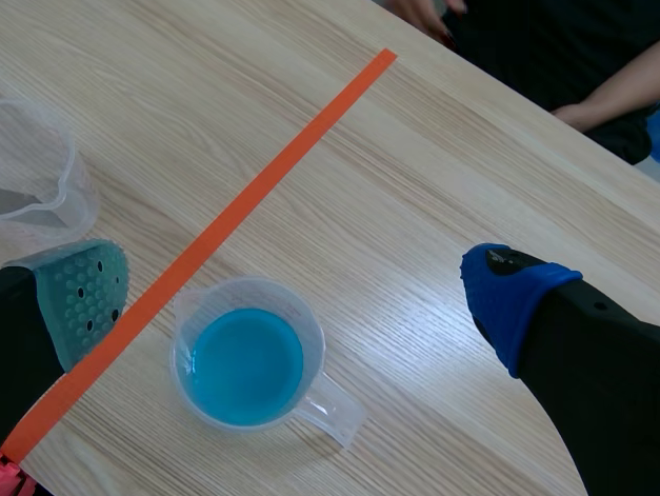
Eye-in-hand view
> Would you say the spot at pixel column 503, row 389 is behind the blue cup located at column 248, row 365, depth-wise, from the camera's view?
Yes.
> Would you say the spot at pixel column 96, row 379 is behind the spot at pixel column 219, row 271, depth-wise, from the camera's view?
No.
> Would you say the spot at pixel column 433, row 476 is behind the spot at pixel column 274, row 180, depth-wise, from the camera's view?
No.
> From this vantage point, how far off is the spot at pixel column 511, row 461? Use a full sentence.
The range from the camera to the spot at pixel column 511, row 461 is 13.4 inches.
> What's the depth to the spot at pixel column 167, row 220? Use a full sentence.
The spot at pixel column 167, row 220 sits 14.4 inches from the camera.
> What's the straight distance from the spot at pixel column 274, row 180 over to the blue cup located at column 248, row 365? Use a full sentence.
The actual distance between the spot at pixel column 274, row 180 and the blue cup located at column 248, row 365 is close to 7.1 inches.
